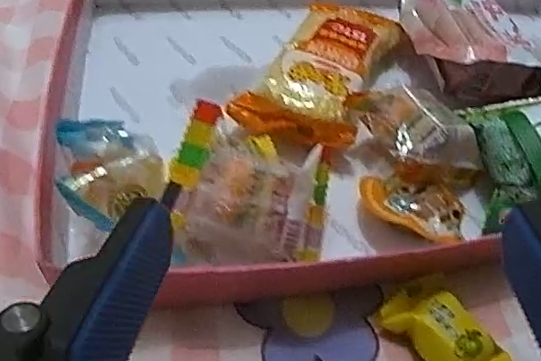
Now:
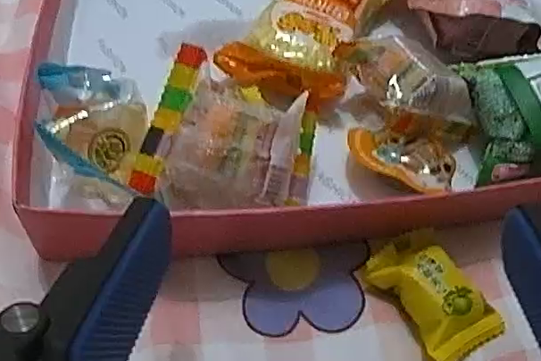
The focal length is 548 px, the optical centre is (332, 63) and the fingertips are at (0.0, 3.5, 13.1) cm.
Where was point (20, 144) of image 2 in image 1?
[41, 200]
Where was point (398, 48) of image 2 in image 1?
[407, 97]
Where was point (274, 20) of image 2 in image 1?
[285, 69]
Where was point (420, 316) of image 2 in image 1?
[432, 359]
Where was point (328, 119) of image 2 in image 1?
[339, 167]
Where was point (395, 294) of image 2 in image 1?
[408, 338]
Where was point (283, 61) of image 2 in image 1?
[294, 111]
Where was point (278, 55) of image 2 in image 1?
[290, 106]
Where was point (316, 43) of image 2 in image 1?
[327, 93]
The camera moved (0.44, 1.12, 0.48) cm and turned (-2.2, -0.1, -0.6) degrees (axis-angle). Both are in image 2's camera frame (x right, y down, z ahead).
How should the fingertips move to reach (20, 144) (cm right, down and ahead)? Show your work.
Same point in image 1: (41, 200)
Lens distortion: too large to triangulate
Estimated depth ≈ 14.6 cm
Right of the camera ≈ -9.5 cm
Down from the camera ≈ 2.4 cm
From the fingertips = (right, down, depth) − fingertips = (-9.5, 2.4, 14.6) − (0.0, 3.5, 13.1) = (-9.5, -1.1, 1.5) cm
Between the fingers? no
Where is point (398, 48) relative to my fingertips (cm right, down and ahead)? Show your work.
Same point in image 1: (407, 97)
Lens distortion: small
With the camera's turn undone = (407, 97) rotated by (2.2, 0.1, 0.6) degrees = (408, 77)
Disparity in y = 77 − 48 = 29 px
Pixels from centre = 77 − 63 = 14 px
Depth = (focal length × move down − pixels from centre × move ahead) / disparity = (548 × 1.12 − 14 × 0.48) / 29 = (613.76 − 6.72) / 29 = 607.04 / 29 = 20.9 cm
Right of the camera = (x − centre x) × depth / focal length = (398 − 332) × 20.9 / 548 = 2.5 cm
Down from the camera = (y − centre y) × depth / focal length = (48 − 63) × 20.9 / 548 = -0.6 cm
From the fingertips = (right, down, depth) − fingertips = (2.5, -0.6, 20.9) − (0.0, 3.5, 13.1) = (2.5, -4.1, 7.8) cm
Between the fingers? no
